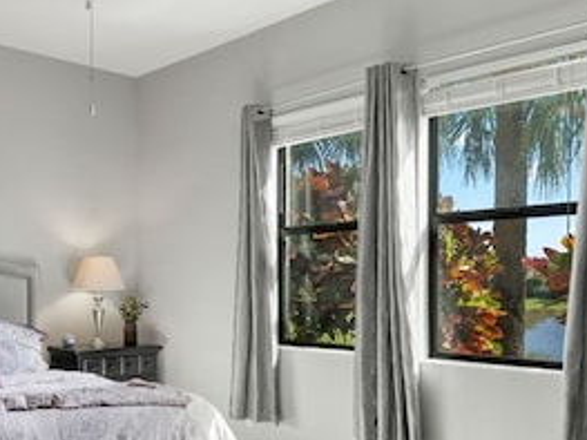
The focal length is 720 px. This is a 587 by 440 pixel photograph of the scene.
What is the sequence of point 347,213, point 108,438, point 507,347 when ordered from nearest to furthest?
point 108,438, point 507,347, point 347,213

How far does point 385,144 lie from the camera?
4.03 m

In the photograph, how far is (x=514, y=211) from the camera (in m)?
3.76

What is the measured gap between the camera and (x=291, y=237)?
4.84 m

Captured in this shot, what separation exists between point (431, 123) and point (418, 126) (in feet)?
0.27

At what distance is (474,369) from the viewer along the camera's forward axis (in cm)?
375

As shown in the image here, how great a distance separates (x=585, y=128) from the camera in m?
3.32

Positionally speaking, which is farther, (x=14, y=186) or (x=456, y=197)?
(x=14, y=186)

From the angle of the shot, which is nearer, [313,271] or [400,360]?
[400,360]

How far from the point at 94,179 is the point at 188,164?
81cm

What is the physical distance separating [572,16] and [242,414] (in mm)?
2892

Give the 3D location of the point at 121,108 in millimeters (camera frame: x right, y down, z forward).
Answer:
(-1403, -897, 5836)

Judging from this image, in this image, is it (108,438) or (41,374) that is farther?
(41,374)

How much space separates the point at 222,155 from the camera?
16.9ft

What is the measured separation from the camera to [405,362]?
3.84 metres

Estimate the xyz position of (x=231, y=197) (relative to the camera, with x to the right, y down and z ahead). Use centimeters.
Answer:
(-45, -15, 507)

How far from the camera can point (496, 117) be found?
388 centimetres

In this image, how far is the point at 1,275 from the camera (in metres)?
4.86

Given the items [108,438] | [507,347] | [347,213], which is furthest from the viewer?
[347,213]

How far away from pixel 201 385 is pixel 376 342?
1686 millimetres

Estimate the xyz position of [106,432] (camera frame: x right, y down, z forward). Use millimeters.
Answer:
(-838, 949, 3086)

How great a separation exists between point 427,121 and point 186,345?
7.90 feet

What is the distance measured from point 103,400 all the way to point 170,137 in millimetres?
2810
